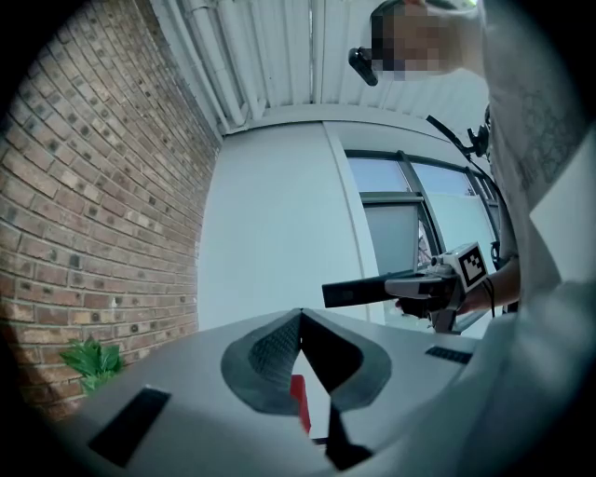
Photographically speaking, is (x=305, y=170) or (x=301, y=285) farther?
(x=305, y=170)

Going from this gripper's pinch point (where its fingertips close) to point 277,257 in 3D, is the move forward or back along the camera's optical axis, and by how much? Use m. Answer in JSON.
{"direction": "forward", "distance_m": 0.728}

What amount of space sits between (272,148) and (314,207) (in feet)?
2.372

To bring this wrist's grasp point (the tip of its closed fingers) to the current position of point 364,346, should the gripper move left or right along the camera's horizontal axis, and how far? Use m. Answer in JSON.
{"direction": "right", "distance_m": 0.022}

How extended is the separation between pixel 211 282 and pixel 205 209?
1.857ft

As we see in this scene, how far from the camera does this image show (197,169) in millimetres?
872

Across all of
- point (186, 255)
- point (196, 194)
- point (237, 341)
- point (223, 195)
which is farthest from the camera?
point (223, 195)

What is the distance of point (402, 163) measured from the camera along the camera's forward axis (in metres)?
1.449

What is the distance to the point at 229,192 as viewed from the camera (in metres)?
1.007

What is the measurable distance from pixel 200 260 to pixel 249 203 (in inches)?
20.60

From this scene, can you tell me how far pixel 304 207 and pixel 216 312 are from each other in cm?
88.5

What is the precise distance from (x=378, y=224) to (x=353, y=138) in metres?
1.044

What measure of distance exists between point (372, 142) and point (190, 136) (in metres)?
1.869

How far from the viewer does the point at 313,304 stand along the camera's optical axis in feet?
2.455

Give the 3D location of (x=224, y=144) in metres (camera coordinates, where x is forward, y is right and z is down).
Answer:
(1.217, -0.760, -0.972)

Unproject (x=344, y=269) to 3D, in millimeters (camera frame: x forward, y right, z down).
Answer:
(800, 272, 187)

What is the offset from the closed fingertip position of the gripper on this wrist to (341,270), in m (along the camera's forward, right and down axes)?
(0.689, 0.247, 0.139)

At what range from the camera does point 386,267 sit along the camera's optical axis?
1.202m

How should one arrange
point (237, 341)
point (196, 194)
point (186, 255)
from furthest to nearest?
point (196, 194) → point (186, 255) → point (237, 341)

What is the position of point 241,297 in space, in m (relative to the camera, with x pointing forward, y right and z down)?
(0.771, -0.334, 0.355)

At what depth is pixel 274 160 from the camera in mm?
1089

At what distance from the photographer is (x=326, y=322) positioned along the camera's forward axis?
8.1 centimetres

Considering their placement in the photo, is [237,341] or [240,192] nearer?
[237,341]

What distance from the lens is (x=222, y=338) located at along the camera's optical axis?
0.060m

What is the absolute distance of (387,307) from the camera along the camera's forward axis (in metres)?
1.104

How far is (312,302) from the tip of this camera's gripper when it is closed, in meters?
0.715

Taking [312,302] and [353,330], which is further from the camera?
[312,302]
